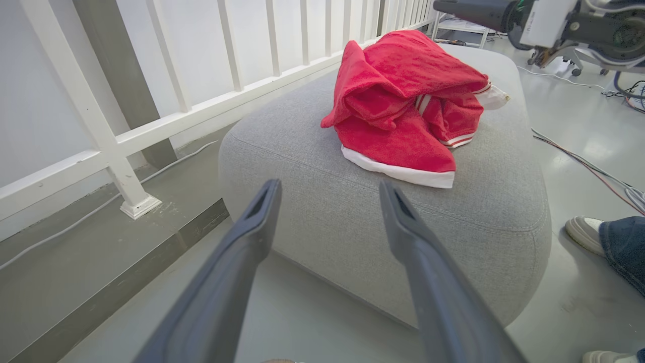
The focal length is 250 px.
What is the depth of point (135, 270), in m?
0.51
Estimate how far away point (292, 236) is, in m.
0.43
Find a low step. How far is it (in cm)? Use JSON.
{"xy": [126, 252], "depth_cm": 52.2}
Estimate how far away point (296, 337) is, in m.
0.47
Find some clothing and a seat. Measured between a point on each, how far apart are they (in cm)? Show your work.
Clothing: pixel (402, 106), depth ≈ 31.0 cm
Seat: pixel (353, 212), depth ≈ 34.2 cm
Offset in the image plane ≈ 15.1 cm
Depth offset = 34.2 - 31.0 = 3.2 cm
Distance = √(offset in the image plane² + depth offset²) = √(15.1² + 3.2²) = 15.4 cm
